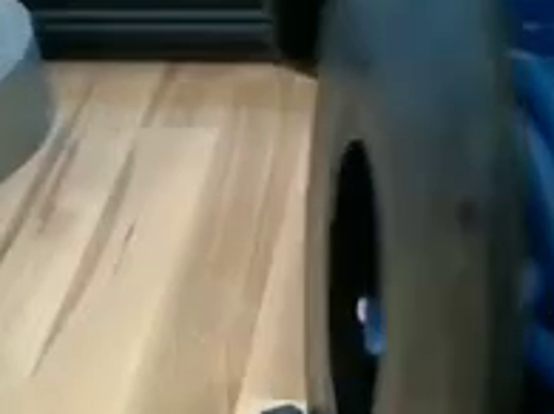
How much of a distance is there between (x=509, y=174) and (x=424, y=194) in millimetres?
10

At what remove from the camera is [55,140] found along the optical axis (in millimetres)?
492

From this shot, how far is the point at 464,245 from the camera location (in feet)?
0.201

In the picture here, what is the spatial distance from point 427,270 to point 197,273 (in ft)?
1.133

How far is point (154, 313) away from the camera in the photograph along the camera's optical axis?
39.2cm

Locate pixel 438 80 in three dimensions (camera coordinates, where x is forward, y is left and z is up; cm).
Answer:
(6.7, -1.1, 0.9)

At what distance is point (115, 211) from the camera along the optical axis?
445mm

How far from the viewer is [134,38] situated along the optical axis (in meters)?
0.537

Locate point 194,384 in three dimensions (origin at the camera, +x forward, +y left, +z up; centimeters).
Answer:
(36.1, 3.3, -7.1)

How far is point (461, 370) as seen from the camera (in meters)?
0.061

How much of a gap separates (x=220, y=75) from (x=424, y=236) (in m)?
0.465

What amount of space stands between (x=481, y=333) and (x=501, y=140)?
0.039 feet

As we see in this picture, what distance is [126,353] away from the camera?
376 mm

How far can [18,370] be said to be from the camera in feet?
1.223

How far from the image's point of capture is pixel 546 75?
0.255 feet

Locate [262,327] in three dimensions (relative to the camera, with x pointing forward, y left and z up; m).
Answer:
(0.380, 0.007, -0.051)

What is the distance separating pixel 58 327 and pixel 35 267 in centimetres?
4.1
